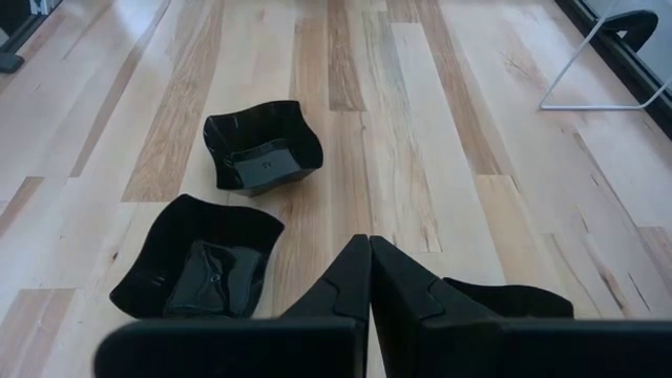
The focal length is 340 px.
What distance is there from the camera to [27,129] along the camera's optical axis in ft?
1.074

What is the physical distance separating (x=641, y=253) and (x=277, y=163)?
1.047ft

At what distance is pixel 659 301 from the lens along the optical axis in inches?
10.09

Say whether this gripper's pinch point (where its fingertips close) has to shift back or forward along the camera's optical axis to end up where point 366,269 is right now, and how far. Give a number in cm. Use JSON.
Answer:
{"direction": "back", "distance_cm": 3.0}

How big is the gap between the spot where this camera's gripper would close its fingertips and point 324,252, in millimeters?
162

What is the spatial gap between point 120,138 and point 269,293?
8.62 inches

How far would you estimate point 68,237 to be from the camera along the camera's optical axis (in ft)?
0.867

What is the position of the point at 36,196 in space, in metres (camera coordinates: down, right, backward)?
(0.005, -0.253, -0.284)

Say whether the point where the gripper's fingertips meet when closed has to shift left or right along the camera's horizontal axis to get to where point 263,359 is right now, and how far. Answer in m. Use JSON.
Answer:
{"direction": "left", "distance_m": 0.018}

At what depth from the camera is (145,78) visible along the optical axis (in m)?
0.380

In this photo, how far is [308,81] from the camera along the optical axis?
1.273 ft

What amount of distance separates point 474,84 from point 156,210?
0.363 m

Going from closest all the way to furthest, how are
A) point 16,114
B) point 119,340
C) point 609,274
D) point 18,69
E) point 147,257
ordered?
point 119,340 < point 147,257 < point 609,274 < point 16,114 < point 18,69

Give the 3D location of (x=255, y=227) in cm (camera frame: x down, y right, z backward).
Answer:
(2.7, -5.9, -25.2)

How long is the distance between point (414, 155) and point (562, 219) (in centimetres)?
14.0

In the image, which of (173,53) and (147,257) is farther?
(173,53)

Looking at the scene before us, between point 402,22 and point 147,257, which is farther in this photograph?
point 402,22

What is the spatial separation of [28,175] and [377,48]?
39.0cm

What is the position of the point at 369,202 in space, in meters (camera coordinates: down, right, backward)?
(0.010, 0.029, -0.297)

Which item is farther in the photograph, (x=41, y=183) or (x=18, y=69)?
(x=18, y=69)

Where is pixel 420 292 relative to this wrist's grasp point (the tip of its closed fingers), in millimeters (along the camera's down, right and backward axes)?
(2, 7, 41)

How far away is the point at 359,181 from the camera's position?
31.0cm

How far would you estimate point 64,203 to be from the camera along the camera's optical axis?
282 mm

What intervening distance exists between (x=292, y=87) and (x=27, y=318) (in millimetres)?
300

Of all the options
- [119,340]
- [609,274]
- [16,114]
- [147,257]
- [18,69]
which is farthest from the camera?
[18,69]

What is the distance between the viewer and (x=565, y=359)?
36 millimetres

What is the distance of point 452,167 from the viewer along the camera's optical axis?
0.324m
